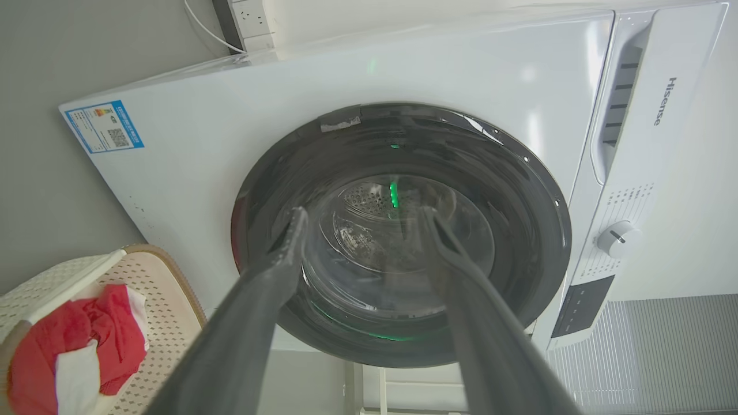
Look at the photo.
Q: Tell me how far into the scene the point at (x=564, y=245) sits, measured from the camera.
A: 39 cm
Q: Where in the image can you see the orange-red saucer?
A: no orange-red saucer visible
Q: Need depth of the point at (x=627, y=76) from the camera.
A: 30 cm
